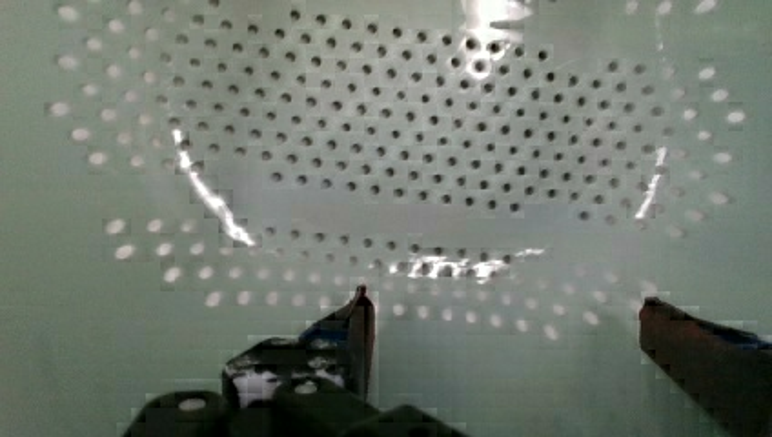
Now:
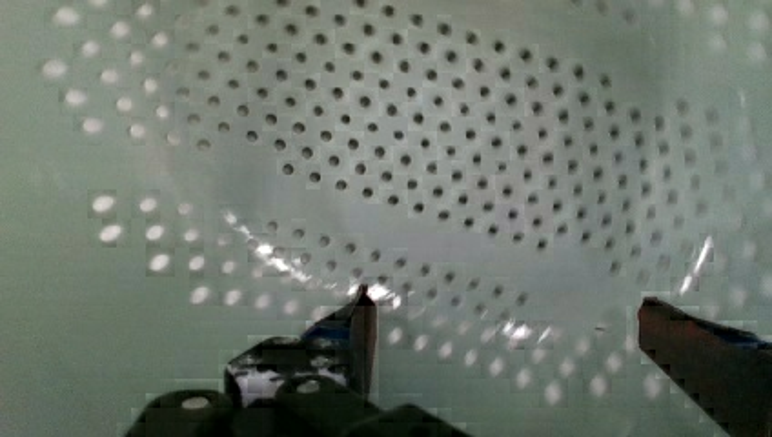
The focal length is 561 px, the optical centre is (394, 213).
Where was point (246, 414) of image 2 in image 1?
on the gripper
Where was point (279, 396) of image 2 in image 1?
on the gripper
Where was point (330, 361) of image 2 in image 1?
on the gripper
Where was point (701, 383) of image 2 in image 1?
on the gripper
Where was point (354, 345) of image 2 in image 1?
on the gripper
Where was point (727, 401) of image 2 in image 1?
on the gripper
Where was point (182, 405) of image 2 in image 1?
on the gripper
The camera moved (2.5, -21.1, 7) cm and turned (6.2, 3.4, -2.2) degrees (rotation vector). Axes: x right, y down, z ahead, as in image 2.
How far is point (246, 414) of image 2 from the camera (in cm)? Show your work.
Match in image 1: it moves with the camera, so can't triangulate
Estimated depth ≈ 10.2 cm
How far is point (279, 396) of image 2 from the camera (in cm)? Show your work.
Match in image 1: it moves with the camera, so can't triangulate
Estimated depth ≈ 10.2 cm
